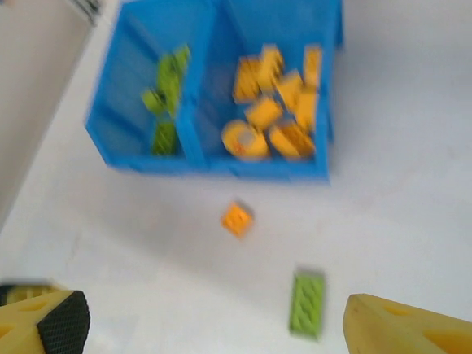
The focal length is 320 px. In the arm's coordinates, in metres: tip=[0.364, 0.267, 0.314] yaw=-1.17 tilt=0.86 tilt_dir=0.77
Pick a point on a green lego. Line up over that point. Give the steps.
Green lego: pixel (308, 286)
Where the gripper would land: (315, 300)
Error right in the image: about -0.007 m
Error up in the image: about 0.015 m
Image right, in the arm's axes = (cos(yaw), sin(yaw)) = (cos(-1.17), sin(-1.17)) = (0.390, -0.921)
Image up, in the arm's axes = (-sin(yaw), cos(yaw)) = (0.921, 0.390)
Move = error right * image right + error up * image up = -0.007 * (0.390, -0.921) + 0.015 * (0.921, 0.390) = (0.011, 0.012) m
New position = tip + move = (0.364, 0.267) + (0.011, 0.012) = (0.375, 0.279) m
Length of the move = sqrt(0.011^2 + 0.012^2) = 0.016 m
Lined up already (within 0.02 m)? 0.016 < 0.02, so yes
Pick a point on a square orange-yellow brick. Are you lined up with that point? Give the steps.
Square orange-yellow brick: pixel (238, 220)
Where the gripper would land: (315, 300)
Error right in the image: about -0.086 m
Error up in the image: about 0.096 m
Image right, in the arm's axes = (cos(yaw), sin(yaw)) = (cos(-1.17), sin(-1.17)) = (0.390, -0.921)
Image up, in the arm's axes = (-sin(yaw), cos(yaw)) = (0.921, 0.390)
Move = error right * image right + error up * image up = -0.086 * (0.390, -0.921) + 0.096 * (0.921, 0.390) = (0.055, 0.117) m
New position = tip + move = (0.364, 0.267) + (0.055, 0.117) = (0.419, 0.384) m
Length of the move = sqrt(0.055^2 + 0.117^2) = 0.129 m
Lined up (within 0.02 m)? 0.129 >= 0.02, so no
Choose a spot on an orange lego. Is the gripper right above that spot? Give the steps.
Orange lego: pixel (246, 89)
Where the gripper would land: (315, 300)
Error right in the image: about -0.064 m
Error up in the image: about 0.275 m
Image right, in the arm's axes = (cos(yaw), sin(yaw)) = (cos(-1.17), sin(-1.17)) = (0.390, -0.921)
Image up, in the arm's axes = (-sin(yaw), cos(yaw)) = (0.921, 0.390)
Move = error right * image right + error up * image up = -0.064 * (0.390, -0.921) + 0.275 * (0.921, 0.390) = (0.228, 0.166) m
New position = tip + move = (0.364, 0.267) + (0.228, 0.166) = (0.592, 0.433) m
Length of the move = sqrt(0.228^2 + 0.166^2) = 0.282 m
Lined up (within 0.02 m)? 0.282 >= 0.02, so no
